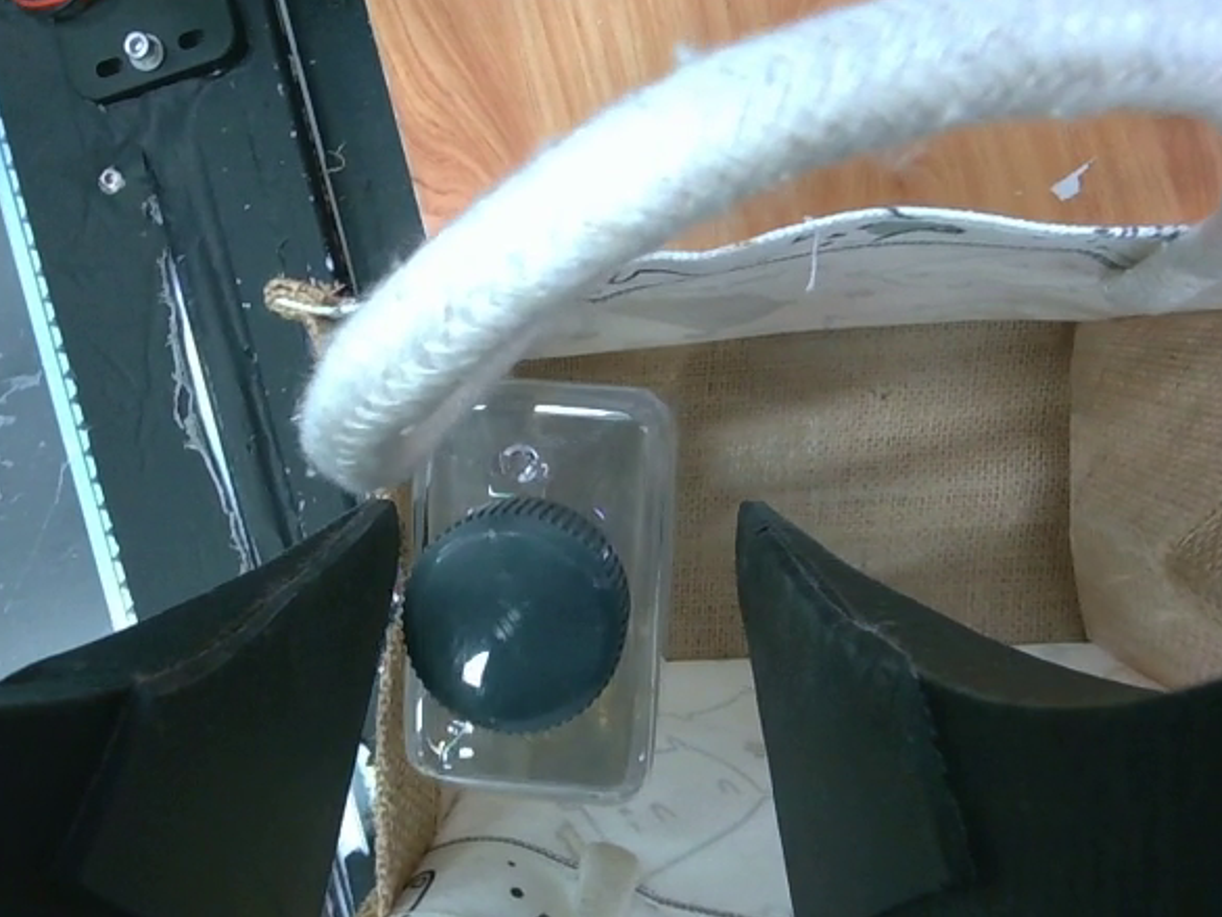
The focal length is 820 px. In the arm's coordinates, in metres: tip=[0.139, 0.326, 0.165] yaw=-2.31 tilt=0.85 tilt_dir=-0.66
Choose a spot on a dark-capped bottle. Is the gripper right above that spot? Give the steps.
Dark-capped bottle: at (517, 619)
Where the gripper would land: (564, 521)
Error right in the picture ≈ -0.003 m
Error up in the picture ≈ -0.010 m
Picture right, in the arm's axes = (cos(yaw), sin(yaw)) = (cos(-2.31), sin(-2.31)) = (-0.674, -0.739)
Picture up, in the arm's axes = (-sin(yaw), cos(yaw)) = (0.739, -0.674)
Move = error right × picture right + error up × picture up = -0.003 × (-0.674, -0.739) + (-0.010) × (0.739, -0.674) = (-0.005, 0.009) m
Goal = tip + move = (0.139, 0.326) + (-0.005, 0.009) = (0.134, 0.335) m
Length of the move = √((-0.005)² + 0.009²) = 0.010 m
Lined up (within 0.02 m)? 0.010 < 0.02, so yes
